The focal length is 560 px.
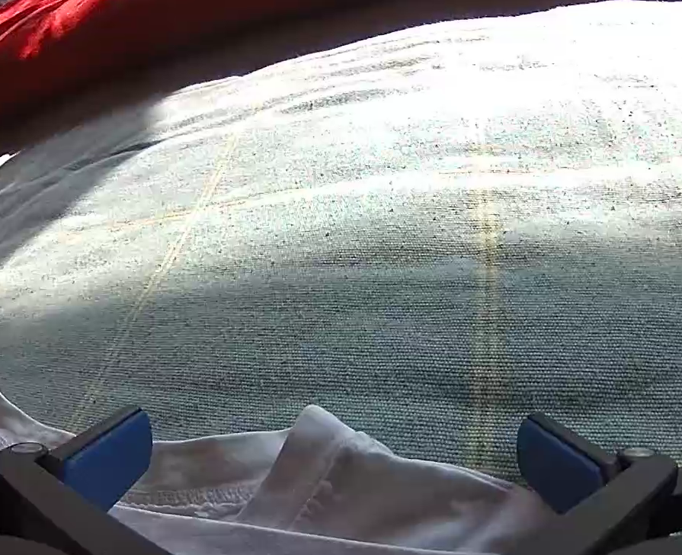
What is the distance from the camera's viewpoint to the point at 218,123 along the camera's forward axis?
406 mm

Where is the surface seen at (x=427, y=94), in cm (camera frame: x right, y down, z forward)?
(5.4, -11.4, 34.0)

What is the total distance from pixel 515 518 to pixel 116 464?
0.329 feet

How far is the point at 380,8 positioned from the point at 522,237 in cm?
37.1

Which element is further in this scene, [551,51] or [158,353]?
[551,51]

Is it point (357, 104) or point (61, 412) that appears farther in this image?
point (357, 104)

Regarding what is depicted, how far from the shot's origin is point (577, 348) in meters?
0.18

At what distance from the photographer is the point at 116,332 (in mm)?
251

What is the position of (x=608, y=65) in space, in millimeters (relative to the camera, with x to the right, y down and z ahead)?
(171, -135, 316)

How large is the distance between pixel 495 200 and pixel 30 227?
33.9cm

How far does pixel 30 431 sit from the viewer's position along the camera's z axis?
0.21 m

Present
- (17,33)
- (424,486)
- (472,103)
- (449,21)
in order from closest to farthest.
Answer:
(424,486) → (472,103) → (449,21) → (17,33)

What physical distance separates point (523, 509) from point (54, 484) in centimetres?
11.5

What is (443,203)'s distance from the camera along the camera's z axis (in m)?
0.25

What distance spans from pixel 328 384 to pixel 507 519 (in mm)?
77

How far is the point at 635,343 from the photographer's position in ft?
0.56

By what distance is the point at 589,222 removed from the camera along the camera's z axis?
0.22 metres

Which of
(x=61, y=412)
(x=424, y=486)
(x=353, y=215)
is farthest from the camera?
(x=353, y=215)

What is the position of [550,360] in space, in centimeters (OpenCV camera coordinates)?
(6.8, 2.7, 17.5)

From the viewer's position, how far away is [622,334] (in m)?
0.17

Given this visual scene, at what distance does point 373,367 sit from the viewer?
0.19 m

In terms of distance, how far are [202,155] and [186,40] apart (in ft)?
0.91
